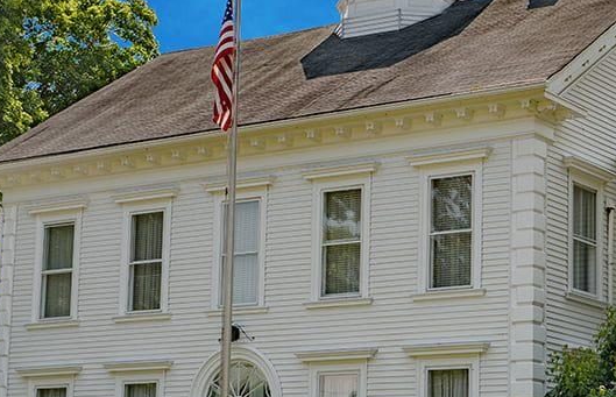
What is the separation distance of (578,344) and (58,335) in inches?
410

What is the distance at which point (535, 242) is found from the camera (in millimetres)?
23271

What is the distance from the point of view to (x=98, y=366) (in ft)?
93.1

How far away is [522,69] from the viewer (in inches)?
953

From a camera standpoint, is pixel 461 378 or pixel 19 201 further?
pixel 19 201

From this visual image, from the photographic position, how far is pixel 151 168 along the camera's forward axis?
2839cm

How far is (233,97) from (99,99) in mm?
11413

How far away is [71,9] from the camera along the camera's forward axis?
127ft

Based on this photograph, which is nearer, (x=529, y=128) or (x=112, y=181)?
(x=529, y=128)

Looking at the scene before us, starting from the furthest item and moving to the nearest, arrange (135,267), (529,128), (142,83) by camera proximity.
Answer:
(142,83) → (135,267) → (529,128)

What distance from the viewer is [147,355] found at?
27719 millimetres

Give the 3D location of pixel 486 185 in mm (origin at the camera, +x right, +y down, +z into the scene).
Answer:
(2834, -204, 23921)

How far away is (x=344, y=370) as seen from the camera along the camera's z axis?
2515cm

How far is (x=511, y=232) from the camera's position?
2352 cm

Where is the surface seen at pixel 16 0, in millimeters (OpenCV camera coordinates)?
(-6657, -4529, 34875)

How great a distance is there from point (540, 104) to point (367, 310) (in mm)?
4567

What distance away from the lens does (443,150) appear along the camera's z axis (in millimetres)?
24500

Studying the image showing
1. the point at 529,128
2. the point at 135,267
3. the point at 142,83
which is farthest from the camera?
the point at 142,83

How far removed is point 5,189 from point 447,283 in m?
10.7

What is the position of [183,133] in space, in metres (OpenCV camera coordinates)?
(-2.26, -1.18, 27.48)

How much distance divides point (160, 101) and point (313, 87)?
4824mm

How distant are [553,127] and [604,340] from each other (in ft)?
12.3
